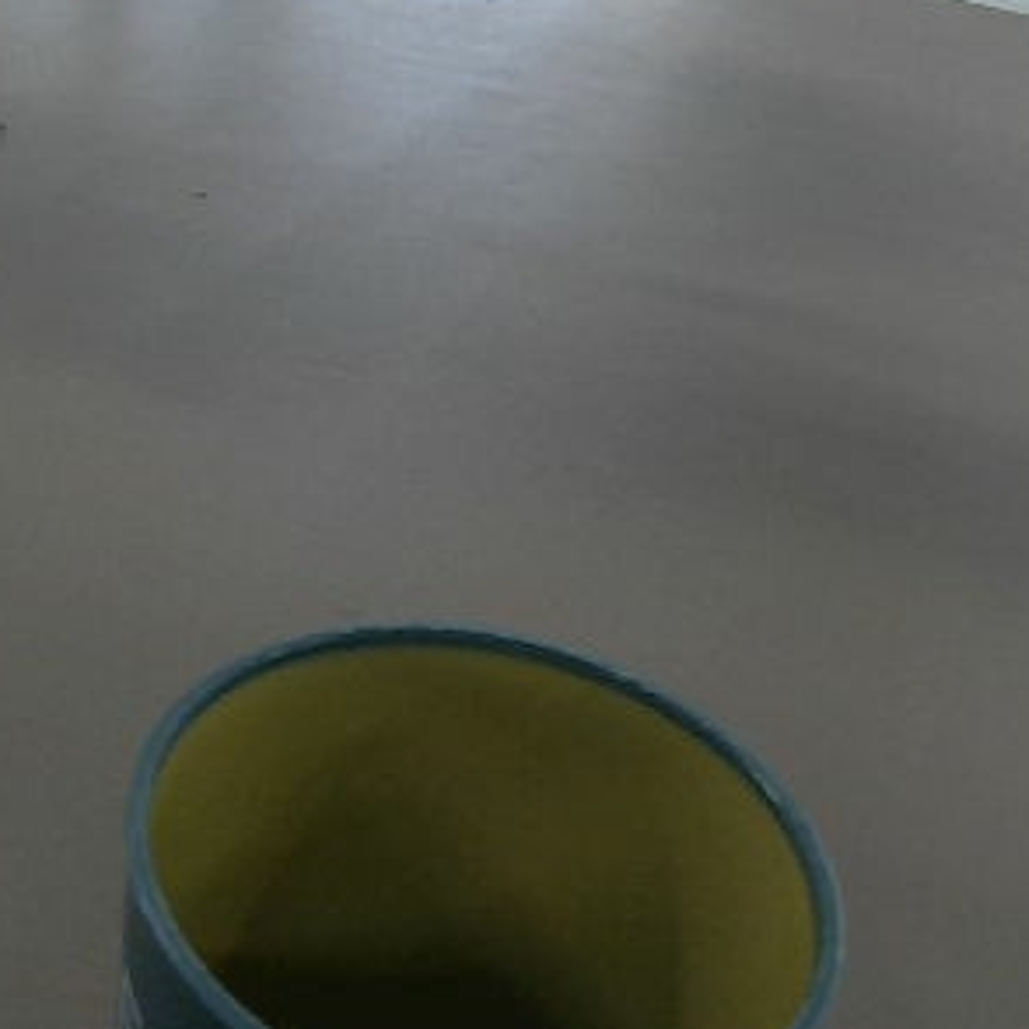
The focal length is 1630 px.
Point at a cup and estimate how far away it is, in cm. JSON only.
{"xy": [481, 946], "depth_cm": 23.6}
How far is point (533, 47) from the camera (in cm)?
90.9
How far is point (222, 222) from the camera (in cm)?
60.9
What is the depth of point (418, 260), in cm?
60.3
